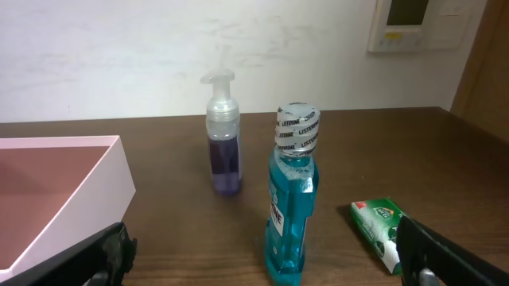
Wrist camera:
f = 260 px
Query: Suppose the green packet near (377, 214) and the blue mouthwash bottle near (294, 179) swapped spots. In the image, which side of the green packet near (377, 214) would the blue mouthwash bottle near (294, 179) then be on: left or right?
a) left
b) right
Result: b) right
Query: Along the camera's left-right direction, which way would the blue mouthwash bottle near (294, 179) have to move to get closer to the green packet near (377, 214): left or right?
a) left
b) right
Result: b) right
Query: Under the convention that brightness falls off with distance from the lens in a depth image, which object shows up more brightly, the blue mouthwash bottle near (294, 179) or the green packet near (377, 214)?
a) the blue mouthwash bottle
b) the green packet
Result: a) the blue mouthwash bottle
